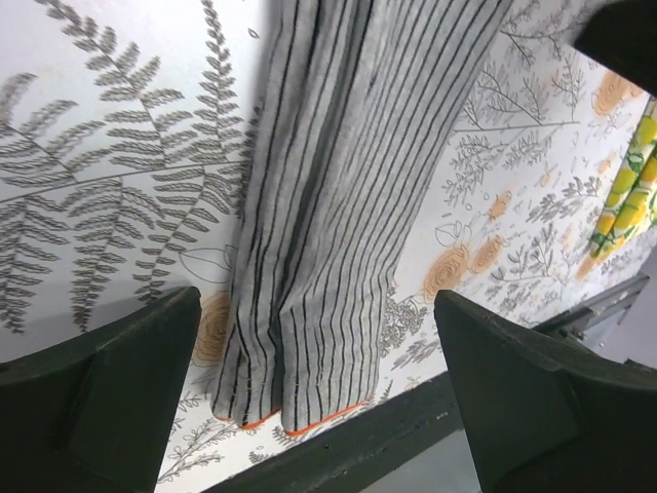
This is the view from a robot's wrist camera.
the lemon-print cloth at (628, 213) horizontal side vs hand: right
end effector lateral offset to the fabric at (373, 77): right 2 centimeters
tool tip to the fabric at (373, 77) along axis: 4 centimeters
